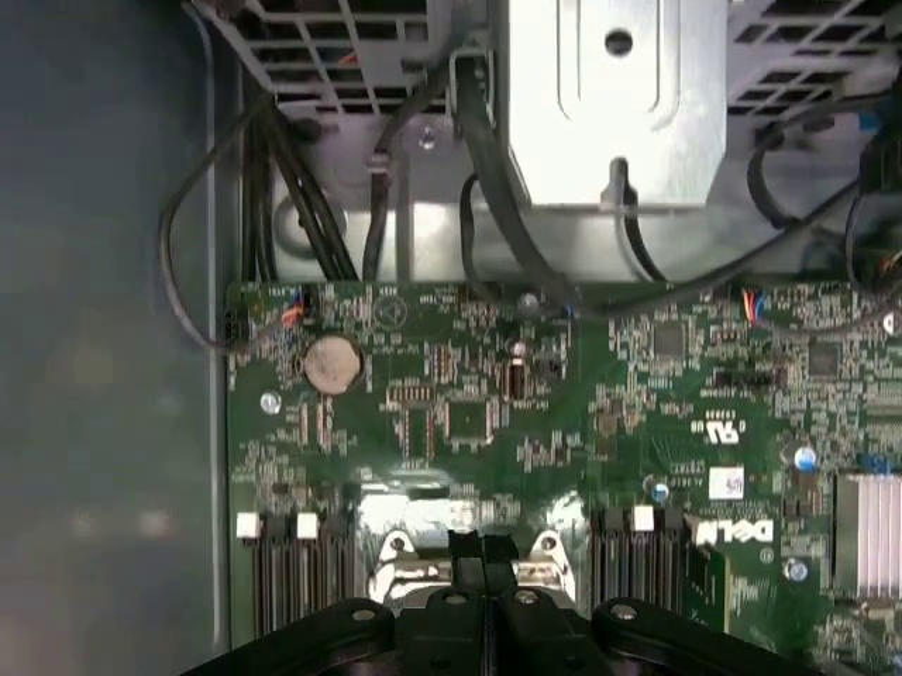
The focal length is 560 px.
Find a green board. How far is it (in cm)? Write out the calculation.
Pixel: (465, 414)
Edge pixels: (229, 458), (833, 484)
Size in the image = √((833 - 229)² + (484 - 458)²) = 605 px
Actual size ≈ 22.7 cm
Depth = focal length × actual size / size in the image = 560 × 22.7 / 605 = 21.0 cm
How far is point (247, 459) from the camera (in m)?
0.21
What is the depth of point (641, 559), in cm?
20.5
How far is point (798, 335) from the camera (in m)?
0.21
